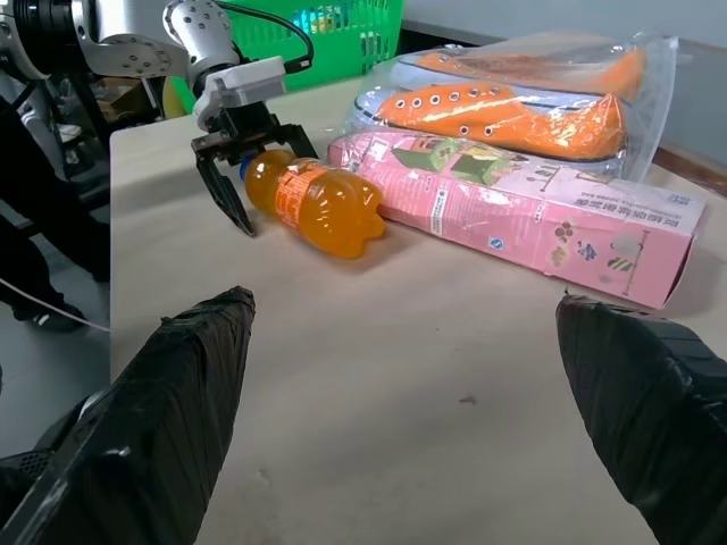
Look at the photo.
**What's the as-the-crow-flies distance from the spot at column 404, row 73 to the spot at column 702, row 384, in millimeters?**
477

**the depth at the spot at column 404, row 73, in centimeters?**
48.0

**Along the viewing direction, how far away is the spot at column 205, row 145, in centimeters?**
36.7

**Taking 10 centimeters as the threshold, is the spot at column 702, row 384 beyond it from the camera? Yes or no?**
No

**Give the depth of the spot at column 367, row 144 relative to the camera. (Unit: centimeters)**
37.7

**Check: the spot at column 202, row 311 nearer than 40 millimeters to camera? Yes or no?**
No

